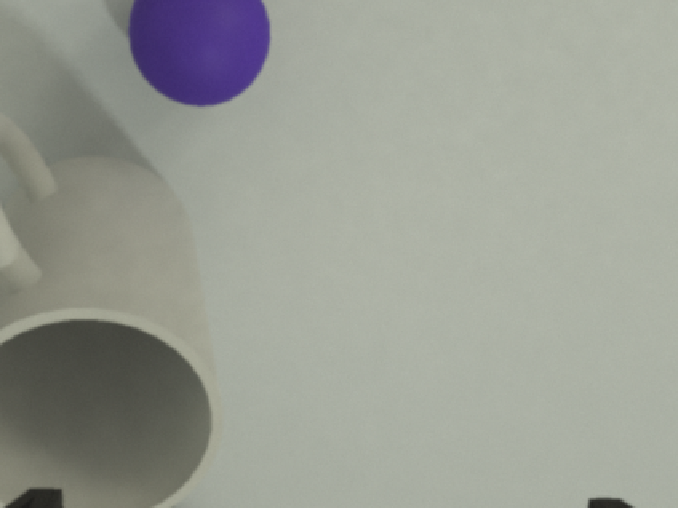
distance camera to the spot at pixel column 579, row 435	15.7 in.
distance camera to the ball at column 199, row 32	9.8 in.
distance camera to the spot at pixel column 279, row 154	12.3 in.
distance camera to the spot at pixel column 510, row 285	14.1 in.
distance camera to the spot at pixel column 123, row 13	11.1 in.
